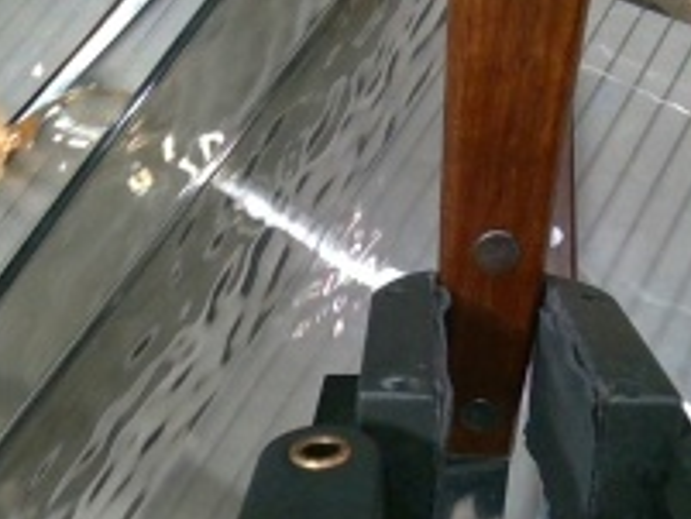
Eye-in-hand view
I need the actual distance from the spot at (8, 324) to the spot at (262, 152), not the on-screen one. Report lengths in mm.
About 66 millimetres.

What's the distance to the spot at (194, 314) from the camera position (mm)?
About 184 millimetres.

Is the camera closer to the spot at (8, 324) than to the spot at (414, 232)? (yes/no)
Yes.

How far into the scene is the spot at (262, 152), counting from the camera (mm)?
About 180 millimetres.

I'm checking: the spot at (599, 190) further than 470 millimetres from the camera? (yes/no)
No.

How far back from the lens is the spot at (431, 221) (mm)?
About 225 millimetres.

